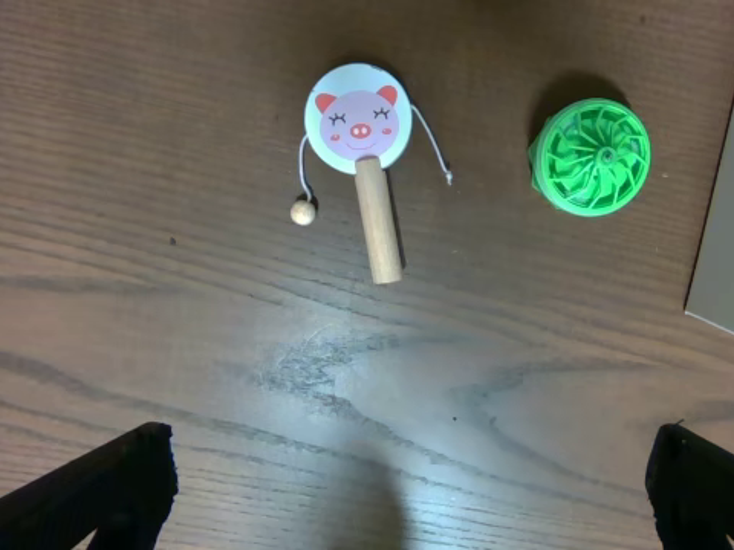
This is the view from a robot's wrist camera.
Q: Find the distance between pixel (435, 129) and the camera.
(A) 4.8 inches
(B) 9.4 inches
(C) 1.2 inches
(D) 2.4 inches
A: B
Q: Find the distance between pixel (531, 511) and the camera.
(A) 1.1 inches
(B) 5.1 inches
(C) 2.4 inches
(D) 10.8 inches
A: D
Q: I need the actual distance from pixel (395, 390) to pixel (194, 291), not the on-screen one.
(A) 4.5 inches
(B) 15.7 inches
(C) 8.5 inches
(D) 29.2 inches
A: A
